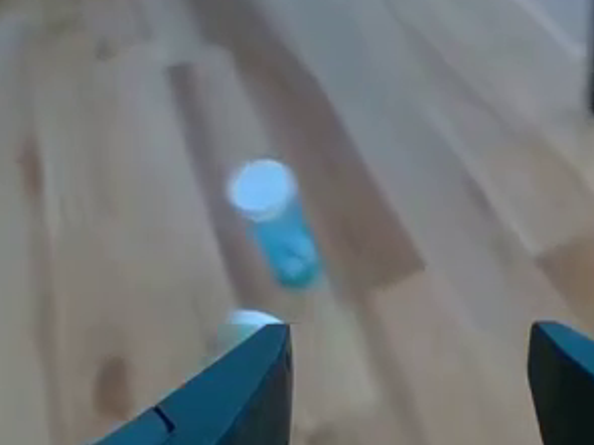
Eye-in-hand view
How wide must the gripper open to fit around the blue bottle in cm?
I'd put it at 2.4 centimetres.
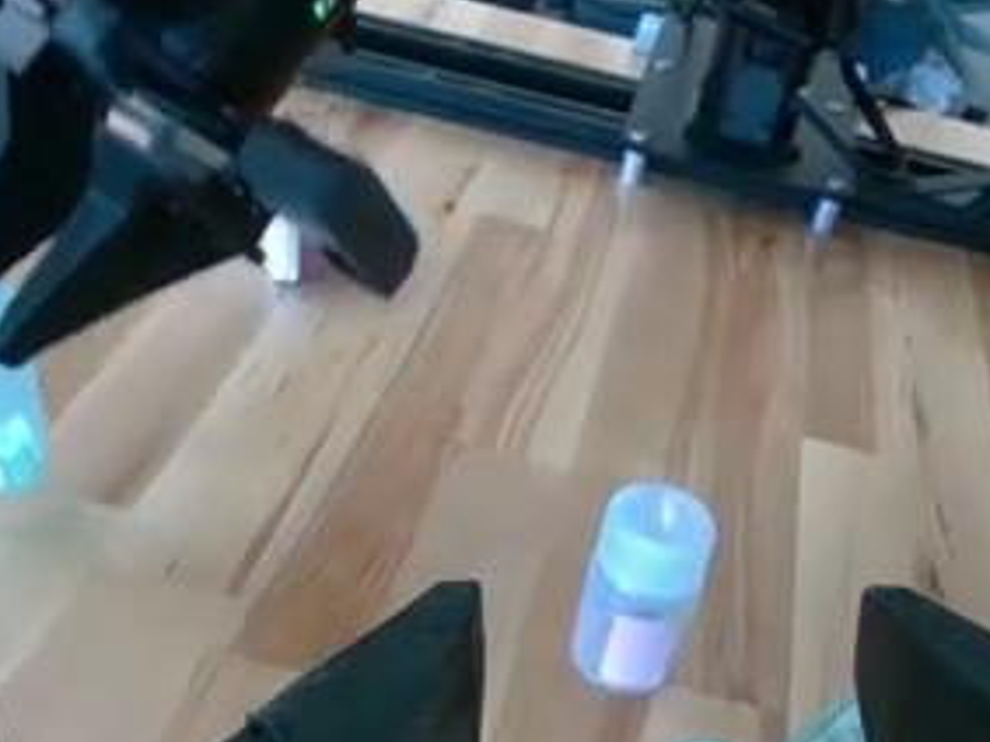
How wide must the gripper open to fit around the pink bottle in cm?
I'd put it at 3.4 centimetres.
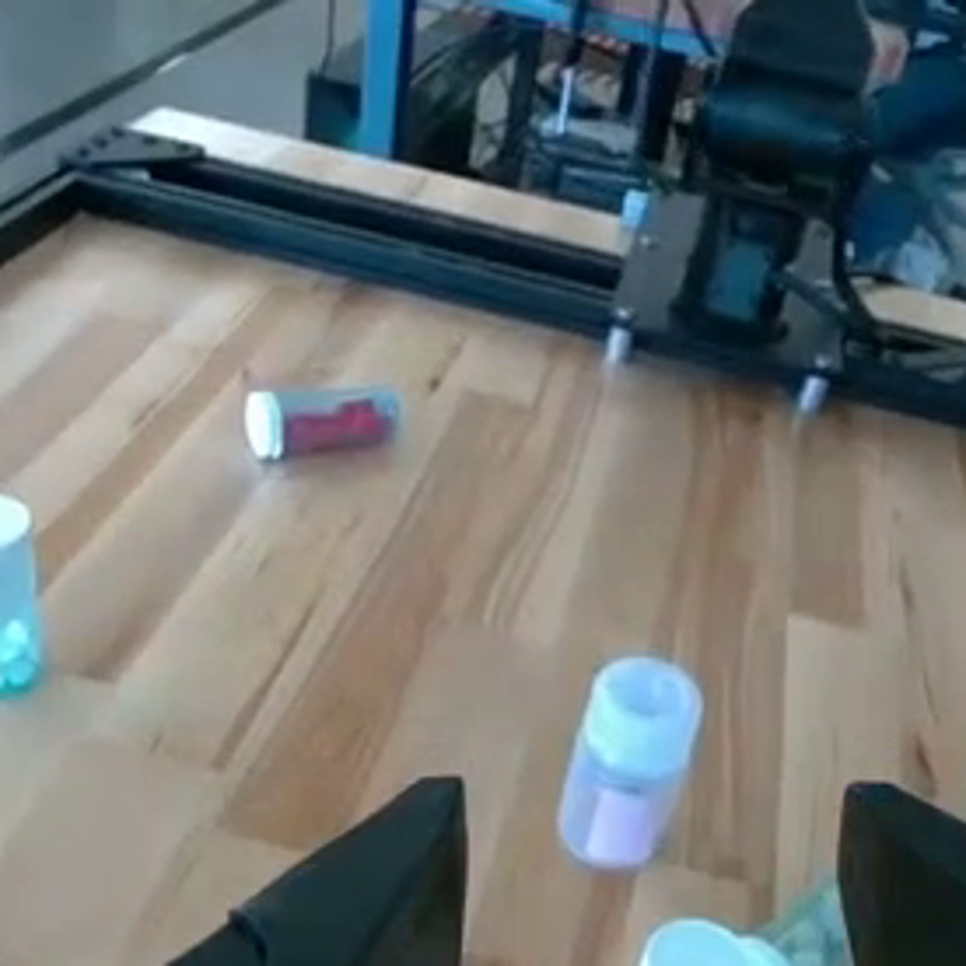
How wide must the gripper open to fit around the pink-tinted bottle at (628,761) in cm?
I'd put it at 3.2 centimetres.
